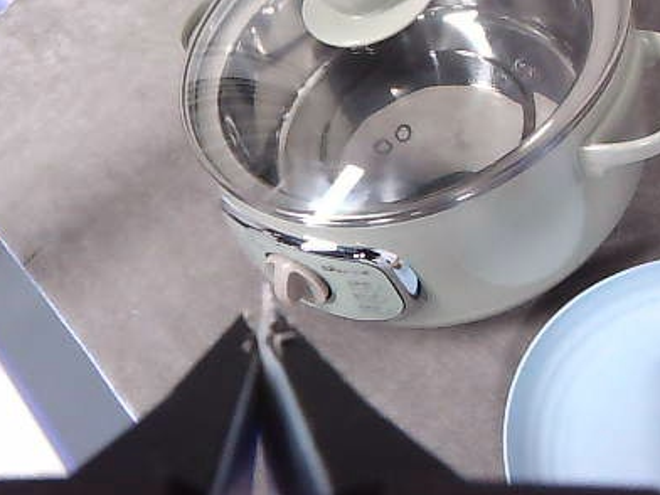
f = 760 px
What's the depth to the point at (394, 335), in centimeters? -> About 46.2 cm from the camera.
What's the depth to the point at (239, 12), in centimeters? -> About 43.8 cm from the camera.
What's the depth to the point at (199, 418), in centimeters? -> About 9.2 cm from the camera.
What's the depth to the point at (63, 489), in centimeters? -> About 5.7 cm from the camera.
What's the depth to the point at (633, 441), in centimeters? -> About 39.4 cm from the camera.
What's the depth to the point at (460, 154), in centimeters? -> About 47.8 cm from the camera.
